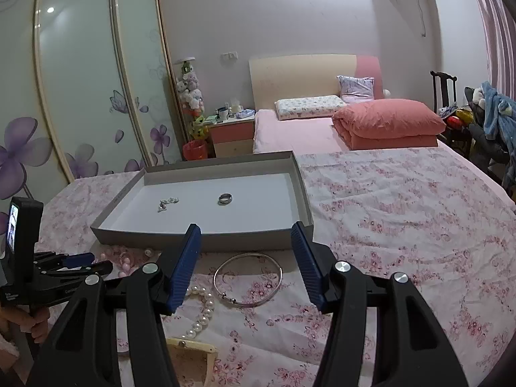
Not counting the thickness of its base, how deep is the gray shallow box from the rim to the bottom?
Approx. 31 mm

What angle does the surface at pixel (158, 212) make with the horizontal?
Approx. 2 degrees

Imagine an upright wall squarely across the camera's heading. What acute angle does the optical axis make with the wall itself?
Approx. 56 degrees

